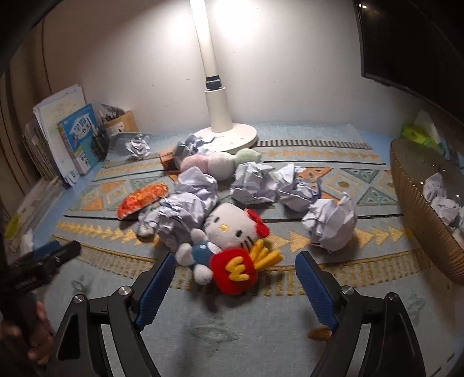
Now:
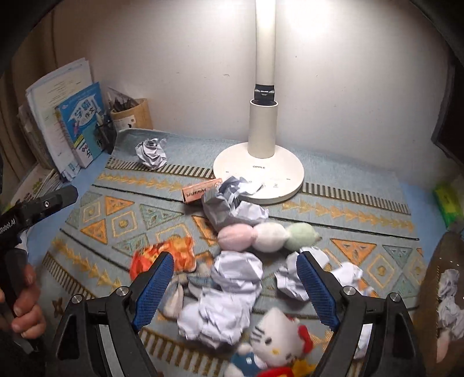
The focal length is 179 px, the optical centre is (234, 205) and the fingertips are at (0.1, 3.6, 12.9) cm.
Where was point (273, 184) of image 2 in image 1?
[229, 143]
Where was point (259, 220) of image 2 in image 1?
[211, 153]
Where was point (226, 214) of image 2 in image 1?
[187, 155]
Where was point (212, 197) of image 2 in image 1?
[177, 147]
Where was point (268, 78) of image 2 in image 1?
[213, 71]
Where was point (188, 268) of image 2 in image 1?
[160, 195]
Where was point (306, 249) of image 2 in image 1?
[250, 162]
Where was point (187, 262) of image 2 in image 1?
[159, 191]
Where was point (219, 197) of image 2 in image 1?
[182, 145]
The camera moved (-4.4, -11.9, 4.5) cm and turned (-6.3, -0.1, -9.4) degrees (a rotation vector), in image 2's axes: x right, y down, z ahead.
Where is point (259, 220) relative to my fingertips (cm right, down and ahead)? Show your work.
In image 1: (211, 153)
Lens distortion: small
Without the rotation = (211, 153) rotated by (6.3, 0.1, 9.4) degrees = (221, 128)
Parallax in y = 128 - 220 = -92 px
Pixels from centre = 128 - 205 = -77 px
Depth = (focal length * move down - pixels from centre * move ahead) / parallax = (179 * (-11.9) - (-77) * 4.5) / (-92) = (-2130.1 - (-346.5)) / (-92) = -1783.6 / (-92) = 19.4 cm
Right of the camera = (x - centre x) * depth / focal length = (259 - 234) * 19.4 / 179 = 2.7 cm
Down from the camera = (y - centre y) * depth / focal length = (220 - 205) * 19.4 / 179 = 1.6 cm
Offset = (right, down, depth) - fingertips = (2.7, 1.6, 19.4) - (0.1, 3.6, 12.9) = (2.6, -2.0, 6.5) cm
Between the fingers? no
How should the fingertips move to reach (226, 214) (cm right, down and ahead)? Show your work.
In image 1: (187, 155)
Lens distortion: small
Without the rotation = (187, 155) rotated by (6.3, 0.1, 9.4) degrees = (196, 126)
Parallax in y = 126 - 214 = -88 px
Pixels from centre = 126 - 205 = -79 px
Depth = (focal length * move down - pixels from centre * move ahead) / parallax = (179 * (-11.9) - (-79) * 4.5) / (-88) = (-2130.1 - (-355.5)) / (-88) = -1774.6 / (-88) = 20.2 cm
Right of the camera = (x - centre x) * depth / focal length = (226 - 234) * 20.2 / 179 = -0.9 cm
Down from the camera = (y - centre y) * depth / focal length = (214 - 205) * 20.2 / 179 = 1.0 cm
Offset = (right, down, depth) - fingertips = (-0.9, 1.0, 20.2) - (0.1, 3.6, 12.9) = (-1.0, -2.6, 7.3) cm
Between the fingers? no
